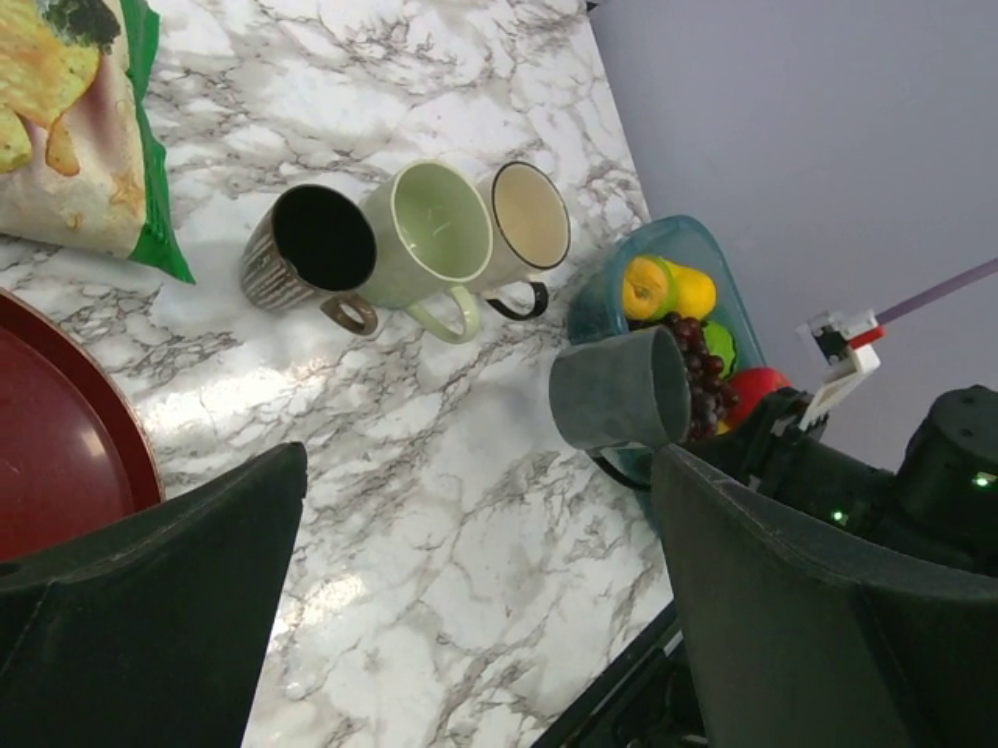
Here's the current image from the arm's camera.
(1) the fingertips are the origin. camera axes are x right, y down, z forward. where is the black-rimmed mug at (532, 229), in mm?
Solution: [30, -141, 344]
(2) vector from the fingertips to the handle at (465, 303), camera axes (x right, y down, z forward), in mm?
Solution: [-20, -74, 284]
